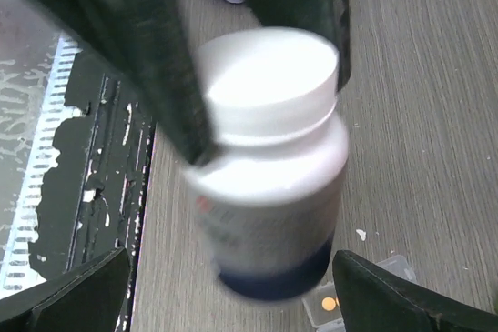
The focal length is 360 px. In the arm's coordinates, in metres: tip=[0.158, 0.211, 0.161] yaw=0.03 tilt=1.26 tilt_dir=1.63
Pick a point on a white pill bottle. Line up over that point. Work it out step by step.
White pill bottle: pixel (267, 197)
Going straight down, the gripper lands at: (229, 257)
Offset right in the image ≈ 0.015 m
Offset up in the image ≈ -0.003 m
Image right, in the arm's axes = (cos(yaw), sin(yaw)) = (cos(0.03), sin(0.03)) = (1.000, 0.030)
Image up, in the arm's axes = (-sin(yaw), cos(yaw)) = (-0.030, 1.000)
Move = offset right * image right + offset up * image up = 0.015 * (1.000, 0.030) + (-0.003) * (-0.030, 1.000) = (0.015, -0.003) m
Goal = tip + move = (0.158, 0.211) + (0.015, -0.003) = (0.173, 0.208) m
Length of the move = sqrt(0.015^2 + (-0.003)^2) = 0.015 m
Already lined up (within 0.02 m)? 0.015 < 0.02, so yes
